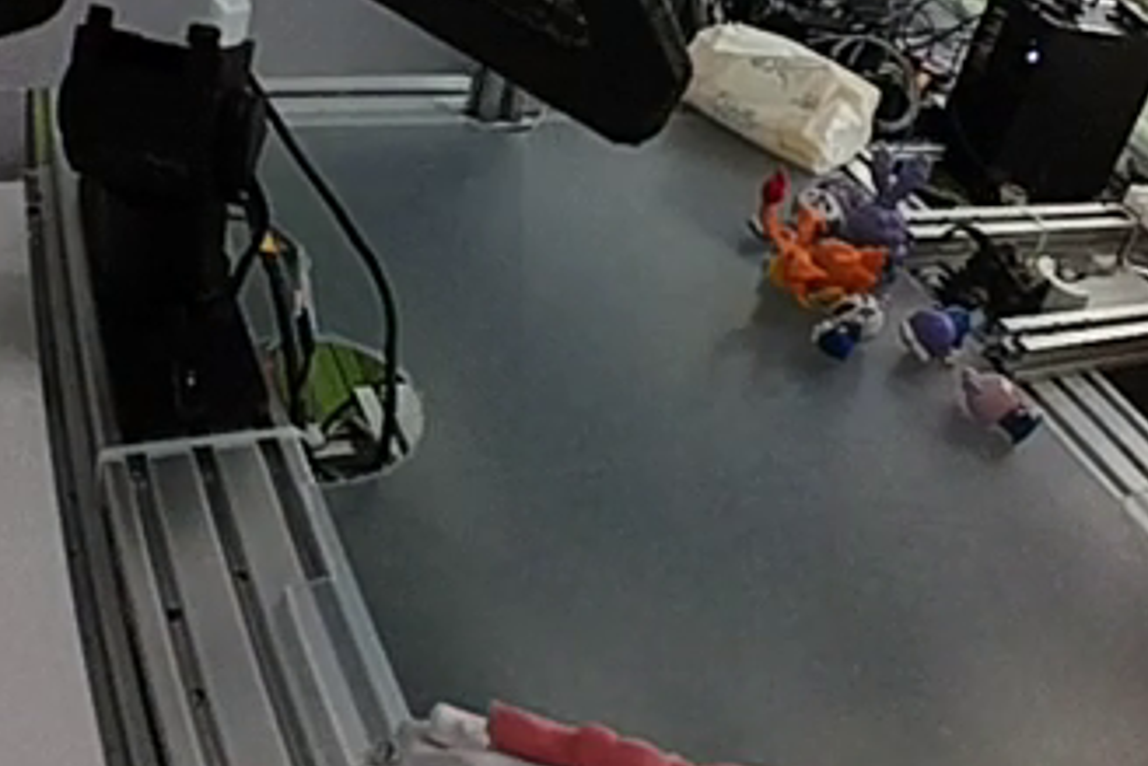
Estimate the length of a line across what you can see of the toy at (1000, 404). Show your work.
True span ≈ 5.1 cm
Endpoints: (960, 382), (1037, 425)
Span in the image = sqrt((1037 - 960)^2 + (425 - 382)^2) = 88 px
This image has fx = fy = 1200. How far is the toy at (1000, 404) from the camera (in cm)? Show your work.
Distance from the camera = focal length * true span / span in the image = 1200 * 5.1 / 88 = 69.5 cm
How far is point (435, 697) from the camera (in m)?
0.424
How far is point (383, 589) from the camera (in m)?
0.462
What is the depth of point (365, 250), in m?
0.616
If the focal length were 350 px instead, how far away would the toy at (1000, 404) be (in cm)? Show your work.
Distance from the camera = focal length * true span / span in the image = 350 * 5.1 / 88 = 20.3 cm
